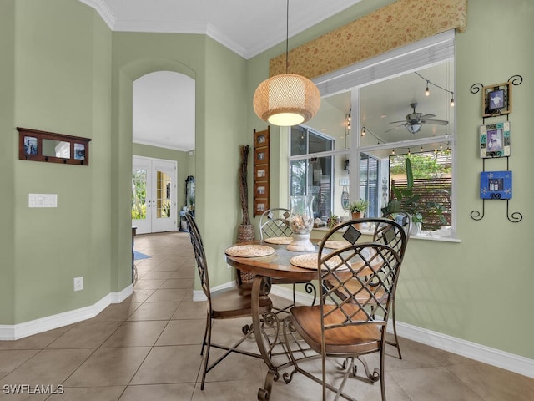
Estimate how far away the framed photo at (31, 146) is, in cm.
213.7
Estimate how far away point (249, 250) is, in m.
1.738
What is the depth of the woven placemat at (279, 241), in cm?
218.8
